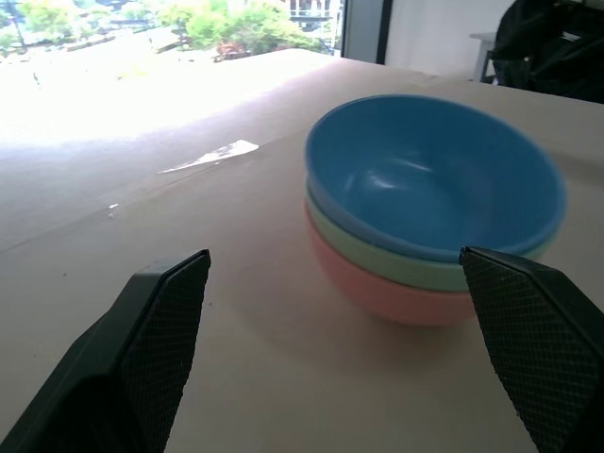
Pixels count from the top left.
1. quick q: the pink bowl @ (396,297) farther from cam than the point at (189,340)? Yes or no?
Yes.
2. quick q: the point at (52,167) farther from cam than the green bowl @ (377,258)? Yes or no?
Yes.
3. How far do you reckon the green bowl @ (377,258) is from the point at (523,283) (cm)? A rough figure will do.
My estimate is 9 centimeters.
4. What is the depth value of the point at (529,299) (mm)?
74 millimeters.
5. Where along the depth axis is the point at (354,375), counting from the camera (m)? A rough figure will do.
Around 0.19 meters.
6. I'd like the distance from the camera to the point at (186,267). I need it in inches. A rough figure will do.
3 inches from the camera.
